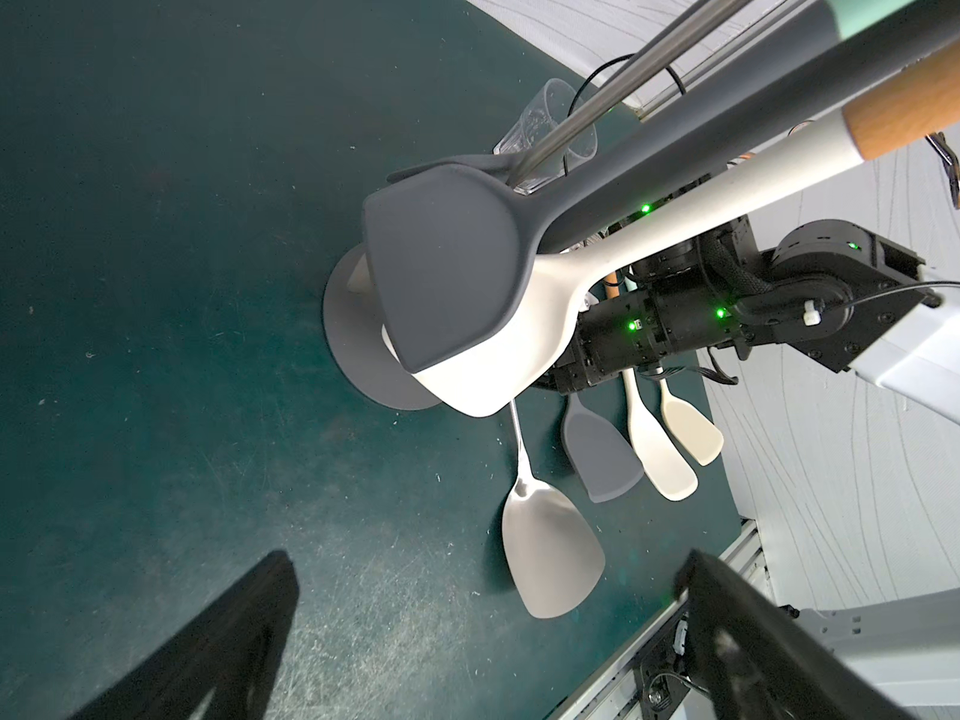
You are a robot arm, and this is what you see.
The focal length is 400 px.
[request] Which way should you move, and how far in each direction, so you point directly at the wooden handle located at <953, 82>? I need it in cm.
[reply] 11.3cm right, 9.8cm up
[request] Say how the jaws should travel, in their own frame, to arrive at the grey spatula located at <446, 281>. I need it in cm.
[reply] 2.2cm left, 2.5cm up, 13.1cm forward
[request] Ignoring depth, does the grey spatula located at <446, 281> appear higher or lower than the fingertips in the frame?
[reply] Higher
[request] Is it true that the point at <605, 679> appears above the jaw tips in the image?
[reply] No
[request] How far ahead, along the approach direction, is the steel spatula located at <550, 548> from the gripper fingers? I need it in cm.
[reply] About 18.3cm
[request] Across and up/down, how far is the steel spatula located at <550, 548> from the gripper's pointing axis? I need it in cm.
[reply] 5.4cm right, 22.3cm down
